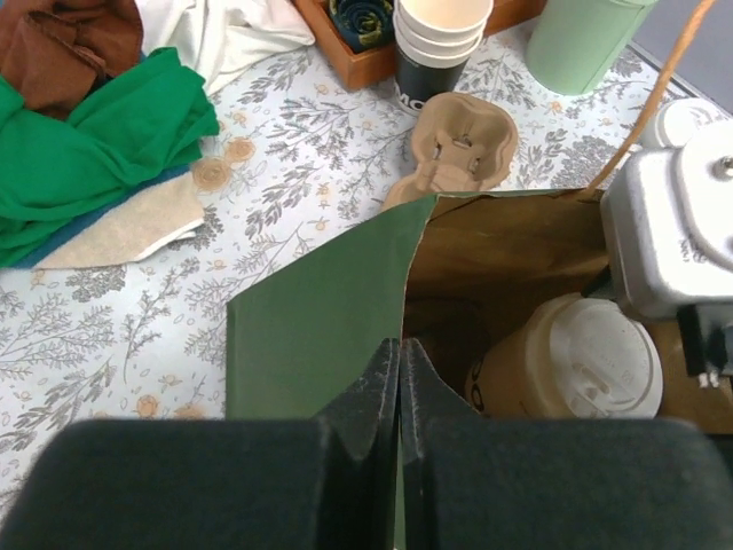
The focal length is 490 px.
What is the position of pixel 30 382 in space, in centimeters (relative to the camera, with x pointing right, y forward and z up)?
(-29.6, 45.8, -9.5)

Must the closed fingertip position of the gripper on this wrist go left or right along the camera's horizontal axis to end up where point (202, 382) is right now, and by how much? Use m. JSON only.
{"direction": "left", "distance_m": 0.161}

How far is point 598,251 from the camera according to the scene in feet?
0.839

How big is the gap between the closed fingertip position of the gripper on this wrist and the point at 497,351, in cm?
17.1

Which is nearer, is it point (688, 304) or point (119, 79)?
point (688, 304)

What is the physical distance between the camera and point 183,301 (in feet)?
1.600

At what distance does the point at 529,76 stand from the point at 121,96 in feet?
1.487

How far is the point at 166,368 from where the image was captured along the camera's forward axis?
0.467 metres

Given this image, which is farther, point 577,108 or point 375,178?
point 577,108

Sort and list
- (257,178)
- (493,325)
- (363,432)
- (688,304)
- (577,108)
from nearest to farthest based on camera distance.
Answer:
1. (363,432)
2. (688,304)
3. (493,325)
4. (257,178)
5. (577,108)

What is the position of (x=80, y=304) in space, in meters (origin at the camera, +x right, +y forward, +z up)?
(-0.266, 0.482, -0.028)

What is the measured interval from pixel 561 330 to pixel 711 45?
0.603m

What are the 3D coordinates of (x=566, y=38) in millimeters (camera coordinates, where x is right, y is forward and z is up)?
(224, 532, 265)

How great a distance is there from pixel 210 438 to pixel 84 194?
476 mm

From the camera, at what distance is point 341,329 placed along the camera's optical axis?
173 mm

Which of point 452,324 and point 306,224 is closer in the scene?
point 452,324

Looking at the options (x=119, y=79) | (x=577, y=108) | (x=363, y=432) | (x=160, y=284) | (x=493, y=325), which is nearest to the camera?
(x=363, y=432)

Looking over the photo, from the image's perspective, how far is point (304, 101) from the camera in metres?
0.568

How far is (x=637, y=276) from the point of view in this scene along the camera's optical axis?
117 mm

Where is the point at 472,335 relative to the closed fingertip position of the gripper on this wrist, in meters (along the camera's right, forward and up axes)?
(0.074, 0.240, -0.028)

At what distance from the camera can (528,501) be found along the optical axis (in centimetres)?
3.0

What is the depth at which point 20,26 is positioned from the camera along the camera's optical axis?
411mm

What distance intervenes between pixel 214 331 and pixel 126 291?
0.093m

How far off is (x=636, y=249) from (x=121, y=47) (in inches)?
19.44

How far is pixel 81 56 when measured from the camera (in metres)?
0.426

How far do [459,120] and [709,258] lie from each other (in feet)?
1.503

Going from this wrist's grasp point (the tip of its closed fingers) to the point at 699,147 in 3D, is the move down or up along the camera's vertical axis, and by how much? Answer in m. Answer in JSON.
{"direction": "up", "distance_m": 0.052}
